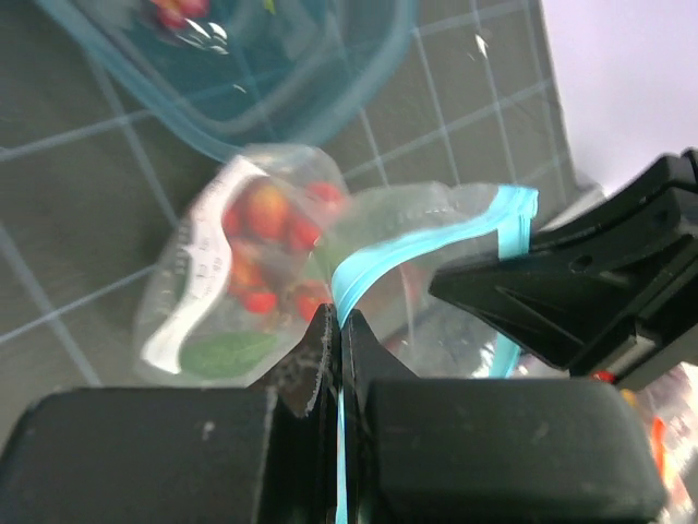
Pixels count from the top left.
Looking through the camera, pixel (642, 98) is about 59.5 centimeters away.
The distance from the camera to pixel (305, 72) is 39.3 centimeters.
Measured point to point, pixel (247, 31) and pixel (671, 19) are 53.0 centimeters apart.
